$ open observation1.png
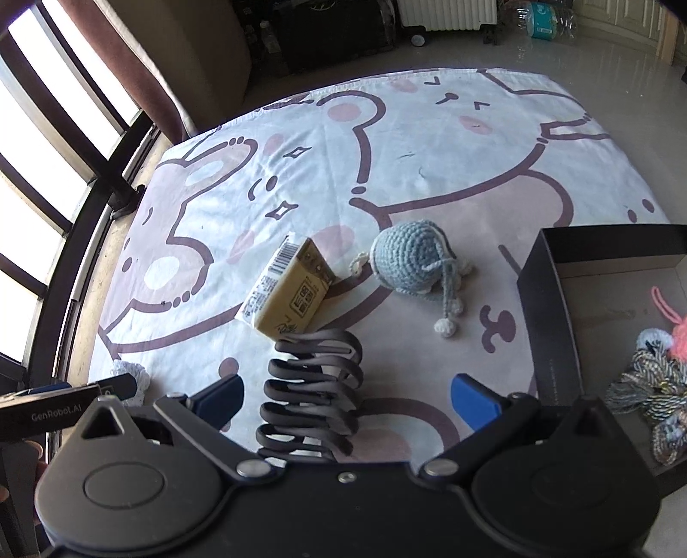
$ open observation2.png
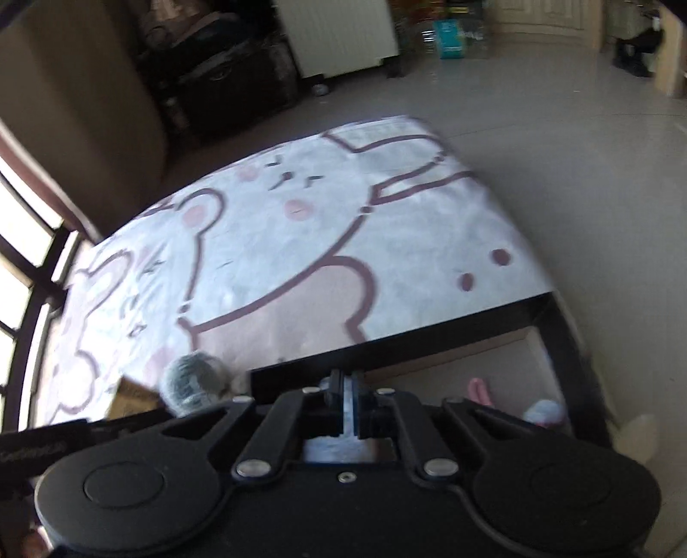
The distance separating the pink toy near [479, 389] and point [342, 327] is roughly 12 cm.
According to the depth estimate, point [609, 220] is 41 cm from the camera.
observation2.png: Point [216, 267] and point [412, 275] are 23 cm apart.
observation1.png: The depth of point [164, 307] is 31 cm.
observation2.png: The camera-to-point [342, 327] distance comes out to 26 cm.
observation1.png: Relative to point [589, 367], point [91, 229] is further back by 25 cm.
